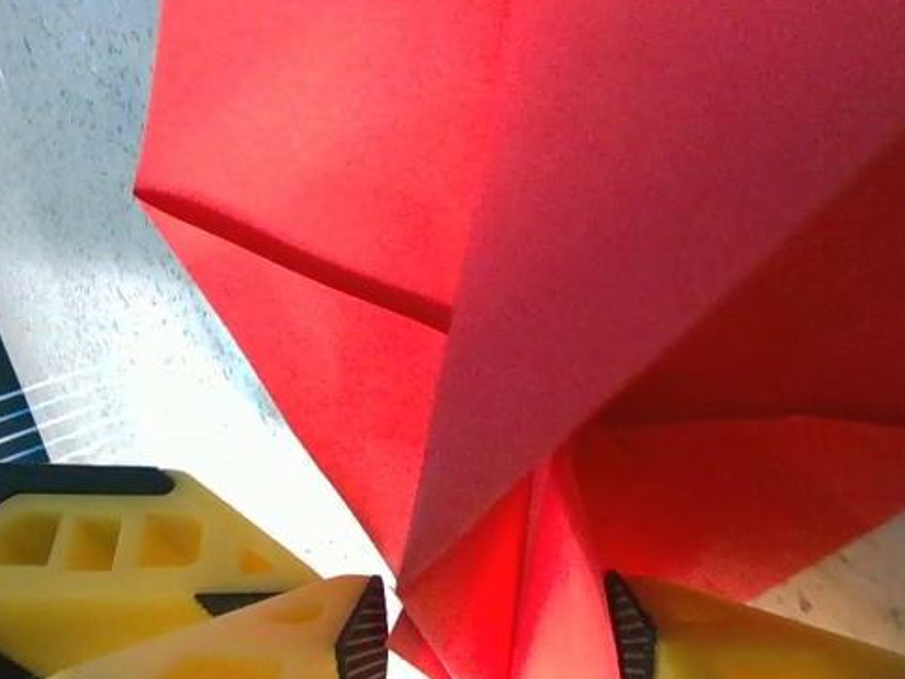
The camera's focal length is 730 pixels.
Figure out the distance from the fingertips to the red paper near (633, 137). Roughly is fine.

6cm

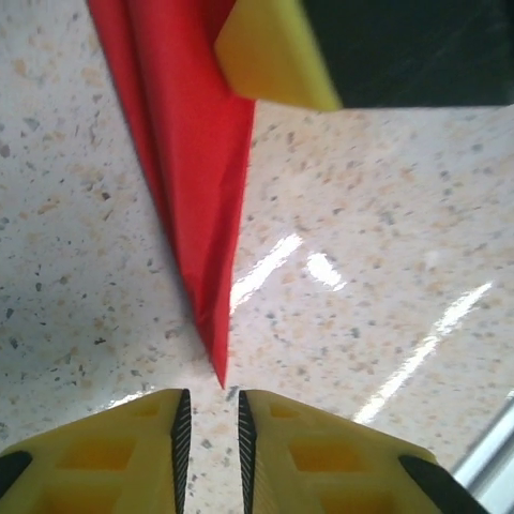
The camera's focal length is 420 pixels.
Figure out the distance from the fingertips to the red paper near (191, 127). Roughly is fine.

7cm

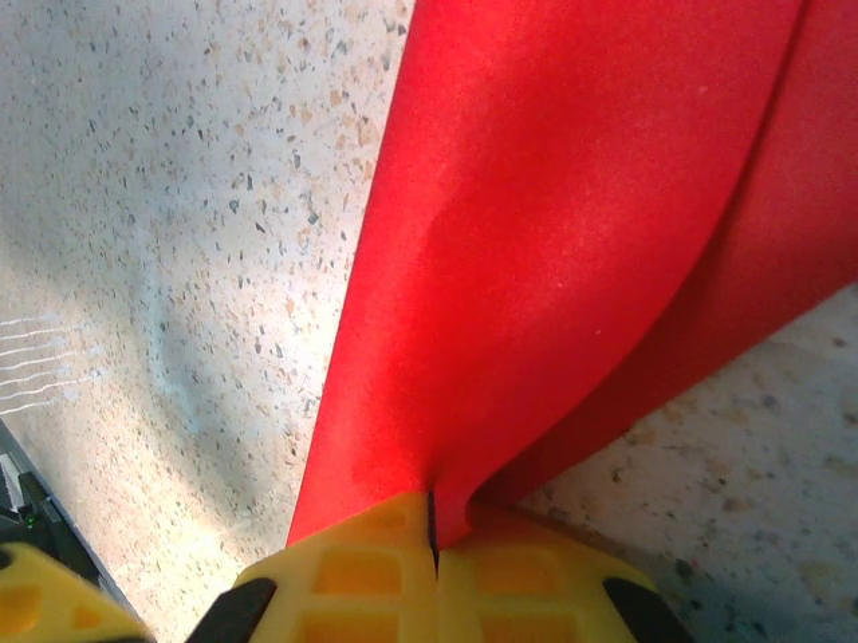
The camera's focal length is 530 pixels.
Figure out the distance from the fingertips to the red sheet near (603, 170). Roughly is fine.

6cm

